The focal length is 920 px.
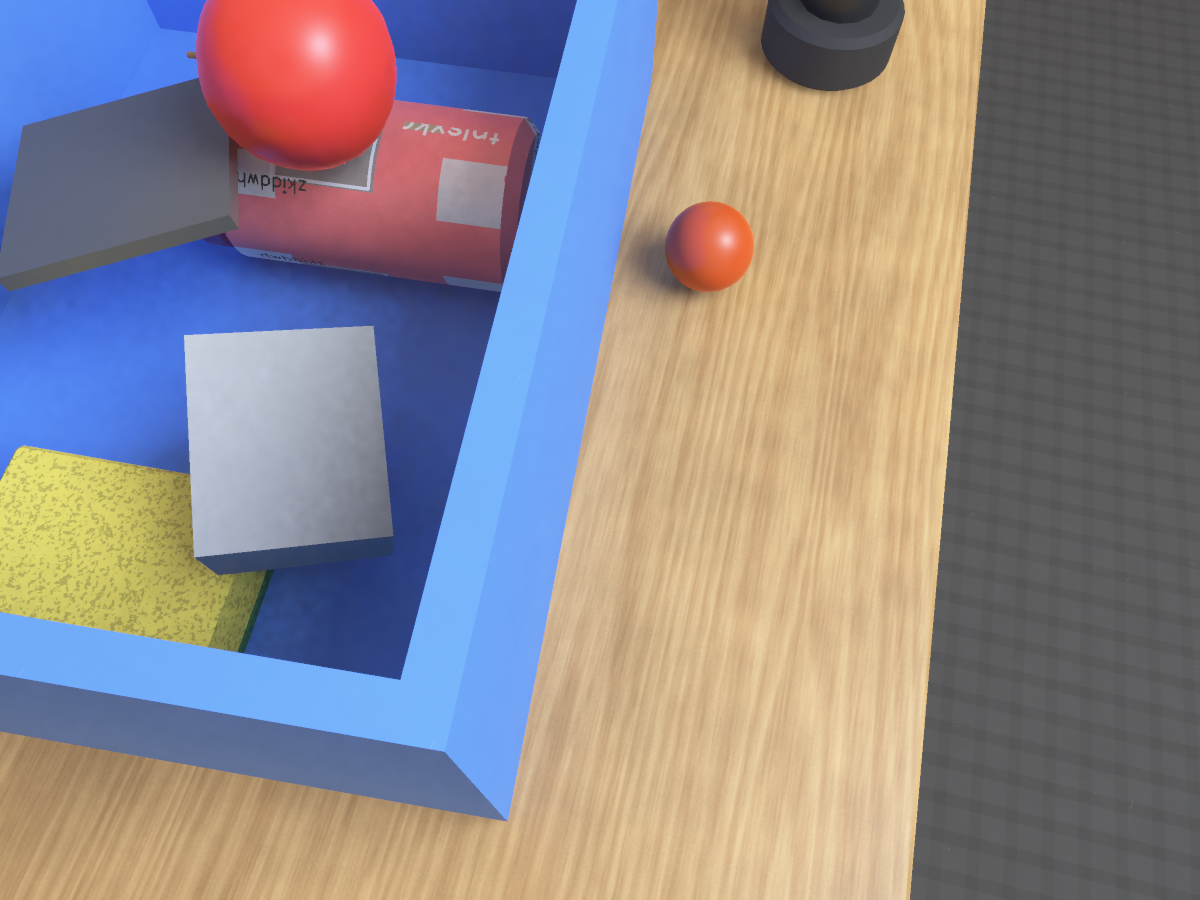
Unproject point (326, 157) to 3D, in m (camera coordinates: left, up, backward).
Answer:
(0.105, 0.113, -0.353)

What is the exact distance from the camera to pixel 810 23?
49.4cm

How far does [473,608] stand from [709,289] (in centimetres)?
26.9

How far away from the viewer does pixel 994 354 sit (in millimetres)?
1495

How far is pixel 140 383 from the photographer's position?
1.396 ft

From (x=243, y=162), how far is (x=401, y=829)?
28.1cm

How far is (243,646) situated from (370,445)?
0.110 metres

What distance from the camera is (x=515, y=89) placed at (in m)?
0.514

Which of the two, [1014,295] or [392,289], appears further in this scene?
[1014,295]

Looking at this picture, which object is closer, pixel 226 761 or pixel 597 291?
pixel 226 761

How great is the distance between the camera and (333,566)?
387mm

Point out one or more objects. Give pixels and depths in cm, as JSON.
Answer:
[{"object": "jar", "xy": [398, 200], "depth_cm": 39.0}, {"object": "ball", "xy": [709, 246], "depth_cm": 42.1}]

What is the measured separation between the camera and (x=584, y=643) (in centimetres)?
37.6

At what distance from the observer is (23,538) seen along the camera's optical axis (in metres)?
0.352

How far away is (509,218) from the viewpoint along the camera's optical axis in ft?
1.282

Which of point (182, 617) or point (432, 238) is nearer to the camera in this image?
point (182, 617)

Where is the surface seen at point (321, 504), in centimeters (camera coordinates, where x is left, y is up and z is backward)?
(9.6, -1.9, -31.5)

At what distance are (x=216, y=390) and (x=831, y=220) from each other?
31.6 centimetres
